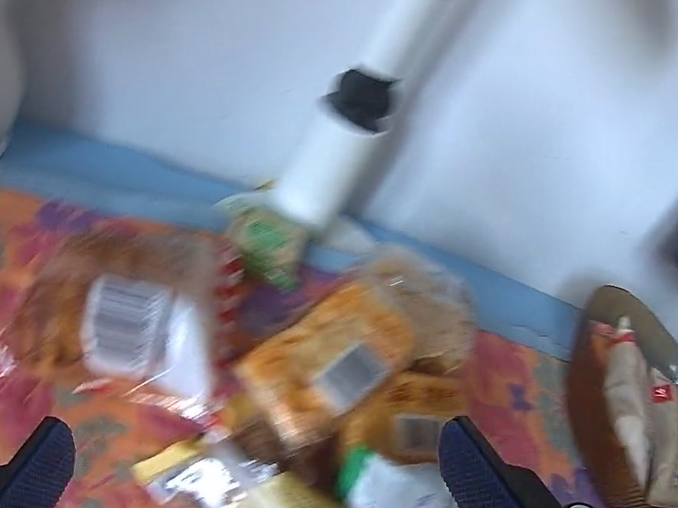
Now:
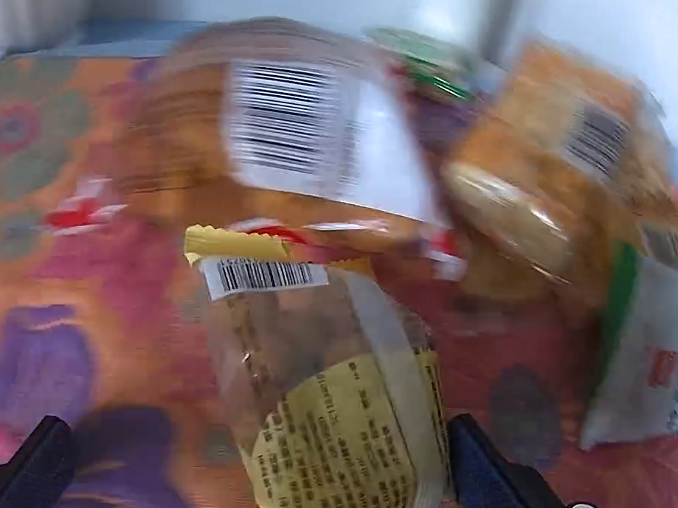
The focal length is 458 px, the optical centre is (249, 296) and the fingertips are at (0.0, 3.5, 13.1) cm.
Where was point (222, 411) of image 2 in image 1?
out of view
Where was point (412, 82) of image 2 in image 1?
[241, 274]
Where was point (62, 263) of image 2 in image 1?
out of view
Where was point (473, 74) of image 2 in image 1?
[317, 248]
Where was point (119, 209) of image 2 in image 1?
[11, 369]
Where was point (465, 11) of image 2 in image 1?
[320, 194]
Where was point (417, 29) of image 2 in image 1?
[272, 205]
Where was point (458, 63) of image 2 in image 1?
[303, 240]
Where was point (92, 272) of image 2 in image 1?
out of view
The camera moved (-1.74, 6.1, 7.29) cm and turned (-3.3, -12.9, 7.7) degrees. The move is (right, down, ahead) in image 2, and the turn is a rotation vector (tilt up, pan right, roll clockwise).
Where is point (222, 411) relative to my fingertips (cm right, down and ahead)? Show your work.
Match in image 1: out of view, so can't triangulate
Estimated depth ≈ 12.2 cm
Right of the camera = (x - centre x) × depth / focal length = (222 - 249) × 12.2 / 458 = -0.7 cm
Down from the camera = (y - centre y) × depth / focal length = (411 - 296) × 12.2 / 458 = 3.1 cm
Offset = (right, down, depth) - fingertips = (-0.7, 3.1, 12.2) - (0.0, 3.5, 13.1) = (-0.7, -0.4, -0.9) cm
Between the fingers? yes
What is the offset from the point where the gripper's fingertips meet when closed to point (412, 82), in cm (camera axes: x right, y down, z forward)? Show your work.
Match in image 1: (241, 274)
Lens distortion: too large to triangulate
Estimated depth ≈ 17.5 cm
Right of the camera ≈ 7.1 cm
Down from the camera ≈ -9.4 cm
Offset = (right, down, depth) - fingertips = (7.1, -9.4, 17.5) - (0.0, 3.5, 13.1) = (7.1, -12.9, 4.4) cm
Between the fingers? no
